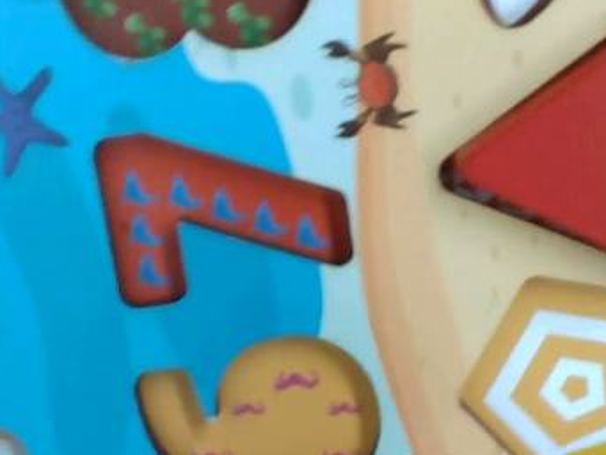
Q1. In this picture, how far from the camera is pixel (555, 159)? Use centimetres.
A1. 15.2 cm

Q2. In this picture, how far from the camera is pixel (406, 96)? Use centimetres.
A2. 15.8 cm

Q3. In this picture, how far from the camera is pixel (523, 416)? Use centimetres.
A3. 16.4 cm

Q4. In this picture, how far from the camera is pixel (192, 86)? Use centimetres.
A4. 15.9 cm

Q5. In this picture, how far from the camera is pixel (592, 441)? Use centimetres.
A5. 16.3 cm

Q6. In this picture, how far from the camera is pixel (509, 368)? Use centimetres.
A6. 16.3 cm

